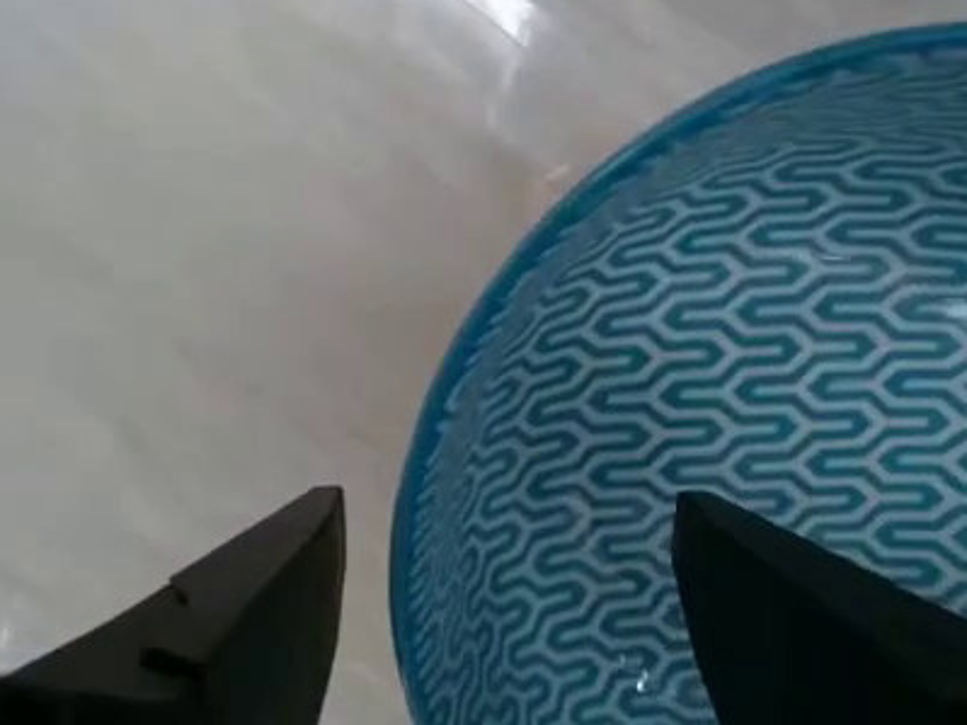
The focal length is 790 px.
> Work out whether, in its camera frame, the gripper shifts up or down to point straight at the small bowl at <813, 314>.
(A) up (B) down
(A) up
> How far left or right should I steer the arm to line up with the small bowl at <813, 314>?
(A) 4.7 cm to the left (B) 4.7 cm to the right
(B) 4.7 cm to the right
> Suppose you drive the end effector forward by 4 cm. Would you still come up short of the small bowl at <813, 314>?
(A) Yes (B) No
(B) No
